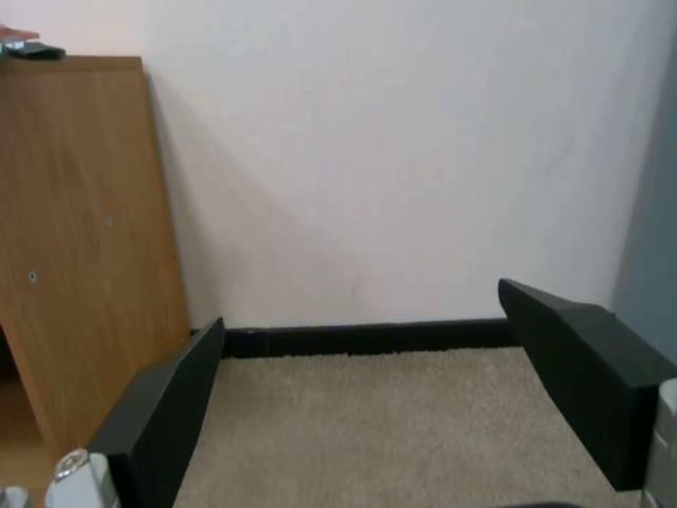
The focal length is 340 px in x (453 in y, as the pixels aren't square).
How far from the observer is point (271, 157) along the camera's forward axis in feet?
1.951

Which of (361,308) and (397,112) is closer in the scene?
(397,112)

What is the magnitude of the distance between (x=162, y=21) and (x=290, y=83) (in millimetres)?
209

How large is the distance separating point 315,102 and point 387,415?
0.423 meters

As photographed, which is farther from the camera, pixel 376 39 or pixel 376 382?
pixel 376 382

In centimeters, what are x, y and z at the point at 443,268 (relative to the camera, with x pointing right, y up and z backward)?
(19.9, -1.4, -65.9)

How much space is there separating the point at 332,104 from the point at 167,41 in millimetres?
272

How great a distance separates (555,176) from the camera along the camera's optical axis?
59.8cm

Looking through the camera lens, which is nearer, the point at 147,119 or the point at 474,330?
the point at 147,119

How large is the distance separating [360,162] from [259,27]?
8.94 inches

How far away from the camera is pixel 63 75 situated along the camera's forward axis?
39.0 cm

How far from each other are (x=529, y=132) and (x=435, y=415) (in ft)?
1.309

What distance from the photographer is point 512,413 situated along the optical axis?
23.90 inches

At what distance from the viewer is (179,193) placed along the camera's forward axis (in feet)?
2.023

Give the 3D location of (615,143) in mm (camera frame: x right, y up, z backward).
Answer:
(471, 148, -579)

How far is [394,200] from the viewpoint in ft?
2.025

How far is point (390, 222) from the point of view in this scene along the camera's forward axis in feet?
2.068

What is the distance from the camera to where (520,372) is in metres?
0.677

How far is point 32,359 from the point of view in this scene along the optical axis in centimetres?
35.0

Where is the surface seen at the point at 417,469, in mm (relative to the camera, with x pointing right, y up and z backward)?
(122, -245, -531)

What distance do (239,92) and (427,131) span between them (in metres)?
0.316
